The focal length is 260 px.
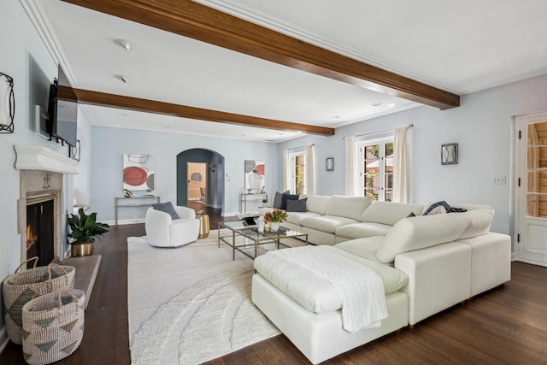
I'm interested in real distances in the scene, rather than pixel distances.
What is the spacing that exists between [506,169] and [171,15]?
469 centimetres

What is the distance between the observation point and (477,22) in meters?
2.33

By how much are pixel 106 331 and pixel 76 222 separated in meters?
2.33

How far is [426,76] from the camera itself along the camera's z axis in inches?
139

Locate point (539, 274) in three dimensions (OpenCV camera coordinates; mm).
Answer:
(3337, 1157, 3219)

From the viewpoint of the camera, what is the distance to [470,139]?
415 centimetres

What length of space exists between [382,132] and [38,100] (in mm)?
5545

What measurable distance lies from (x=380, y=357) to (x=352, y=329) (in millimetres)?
306

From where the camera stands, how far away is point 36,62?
92.6 inches

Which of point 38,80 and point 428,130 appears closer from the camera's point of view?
point 38,80

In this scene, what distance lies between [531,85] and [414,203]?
240cm

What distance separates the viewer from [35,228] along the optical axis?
8.57 ft

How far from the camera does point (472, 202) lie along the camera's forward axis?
13.6ft

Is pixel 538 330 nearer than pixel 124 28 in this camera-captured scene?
Yes

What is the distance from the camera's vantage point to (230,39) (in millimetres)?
2209

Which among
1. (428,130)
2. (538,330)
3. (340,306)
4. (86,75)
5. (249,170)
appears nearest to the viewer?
(340,306)

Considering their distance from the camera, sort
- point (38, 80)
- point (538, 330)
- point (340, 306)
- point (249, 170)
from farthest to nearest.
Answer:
point (249, 170), point (38, 80), point (538, 330), point (340, 306)

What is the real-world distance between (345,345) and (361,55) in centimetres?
285

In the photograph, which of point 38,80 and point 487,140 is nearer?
point 38,80

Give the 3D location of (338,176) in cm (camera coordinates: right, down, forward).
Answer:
(171, -16, 671)

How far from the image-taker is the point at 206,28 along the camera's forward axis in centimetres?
208

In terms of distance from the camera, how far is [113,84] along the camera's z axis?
3.84 meters

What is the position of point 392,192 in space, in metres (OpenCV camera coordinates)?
(2.48, 0.21, 5.35)
